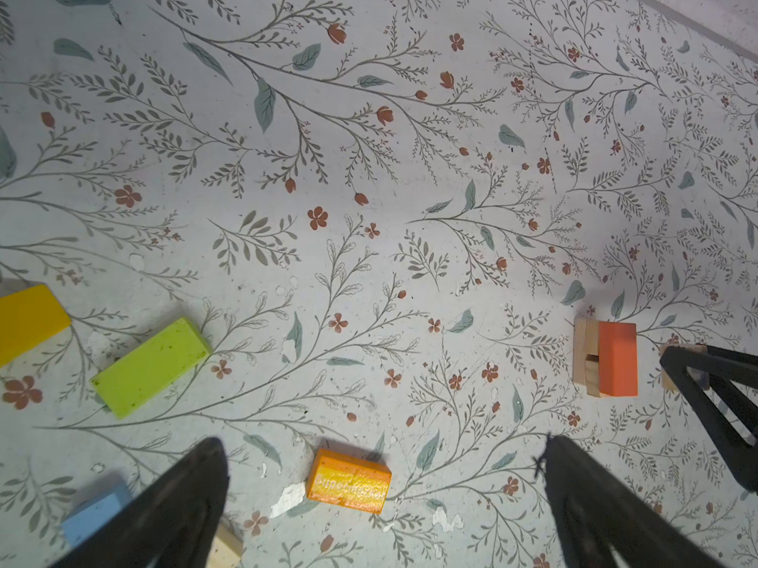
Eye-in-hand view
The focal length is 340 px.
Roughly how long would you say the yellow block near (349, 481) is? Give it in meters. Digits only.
0.059
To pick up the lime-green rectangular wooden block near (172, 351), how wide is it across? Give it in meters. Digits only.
0.029
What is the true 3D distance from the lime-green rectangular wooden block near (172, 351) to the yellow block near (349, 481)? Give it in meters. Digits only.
0.149
